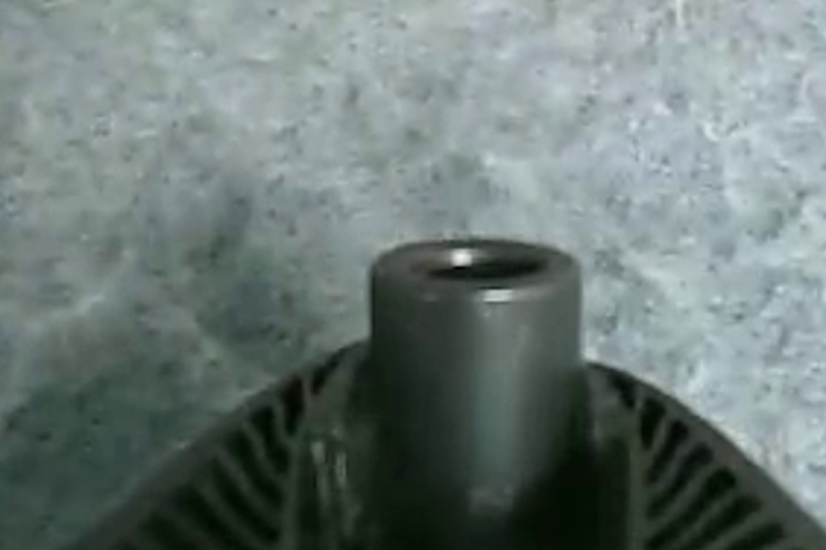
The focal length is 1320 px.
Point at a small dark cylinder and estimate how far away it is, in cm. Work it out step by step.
Pixel: (475, 378)
Edge pixels: (376, 462), (575, 462)
Span in the image = 575 − 376 = 199 px
Actual span ≈ 1.7 cm
Depth = focal length × actual span ÷ span in the image = 1320 × 1.7 ÷ 199 = 11.3 cm
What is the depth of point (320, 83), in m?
0.212
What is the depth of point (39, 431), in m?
0.175
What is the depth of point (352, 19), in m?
0.219
